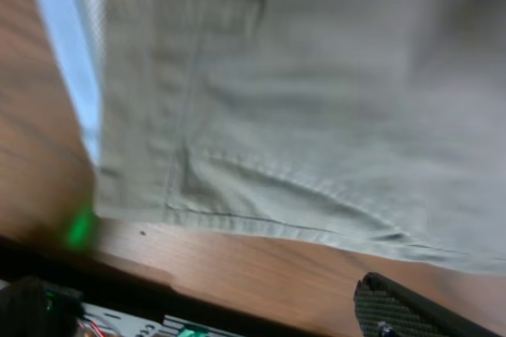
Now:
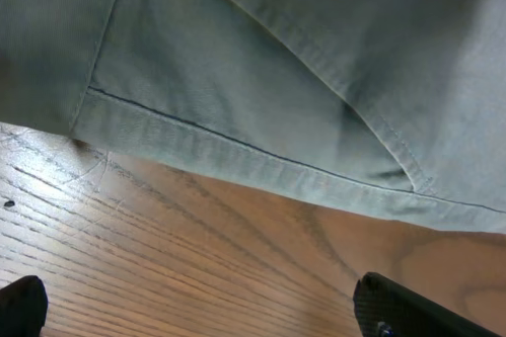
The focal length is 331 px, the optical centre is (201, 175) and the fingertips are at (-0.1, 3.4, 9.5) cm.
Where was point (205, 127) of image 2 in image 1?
[237, 215]
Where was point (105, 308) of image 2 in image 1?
[203, 279]
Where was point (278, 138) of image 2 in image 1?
[292, 217]
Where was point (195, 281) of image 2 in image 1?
[259, 274]
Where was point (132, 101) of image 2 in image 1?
[189, 210]
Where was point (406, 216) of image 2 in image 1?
[426, 260]
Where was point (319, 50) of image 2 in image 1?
[306, 179]
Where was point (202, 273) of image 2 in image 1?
[263, 271]
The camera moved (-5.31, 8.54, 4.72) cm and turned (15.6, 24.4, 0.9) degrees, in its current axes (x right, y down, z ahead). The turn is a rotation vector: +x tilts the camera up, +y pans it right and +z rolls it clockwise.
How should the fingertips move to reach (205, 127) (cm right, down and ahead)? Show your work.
Same point in image 1: (237, 215)
Lens distortion: small
Corrected for the turn = (237, 215) rotated by (-15.6, -24.4, -0.9) degrees = (90, 318)
Parallax in y = 318 - 127 = 191 px
Pixels from centre = 318 - 175 = 143 px
Depth = (focal length * move down - pixels from centre * move ahead) / parallax = (331 * 8.54 - 143 * 4.72) / 191 = (2826.74 - 674.96) / 191 = 2151.78 / 191 = 11.3 cm
Right of the camera = (x - centre x) * depth / focal length = (205 - 201) * 11.3 / 331 = 0.1 cm
Down from the camera = (y - centre y) * depth / focal length = (127 - 175) * 11.3 / 331 = -1.6 cm
From the fingertips = (right, down, depth) - fingertips = (0.1, -1.6, 11.3) - (-0.1, 3.4, 9.5) = (0.2, -5.0, 1.8) cm
Would the fingertips close on that exact spot? no
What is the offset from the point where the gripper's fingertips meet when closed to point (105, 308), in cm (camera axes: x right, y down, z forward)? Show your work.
Same point in image 1: (203, 279)
Lens distortion: small
Corrected for the turn = (203, 279) rotated by (-15.6, -24.4, -0.9) degrees = (44, 411)
Parallax in y = 411 - 308 = 103 px
Pixels from centre = 411 - 175 = 236 px
Depth = (focal length * move down - pixels from centre * move ahead) / parallax = (331 * 8.54 - 236 * 4.72) / 103 = (2826.74 - 1113.92) / 103 = 1712.82 / 103 = 16.6 cm
Right of the camera = (x - centre x) * depth / focal length = (105 - 201) * 16.6 / 331 = -4.8 cm
Down from the camera = (y - centre y) * depth / focal length = (308 - 175) * 16.6 / 331 = 6.7 cm
From the fingertips = (right, down, depth) - fingertips = (-4.8, 6.7, 16.6) - (-0.1, 3.4, 9.5) = (-4.7, 3.3, 7.1) cm
Would the fingertips close on that exact spot? no
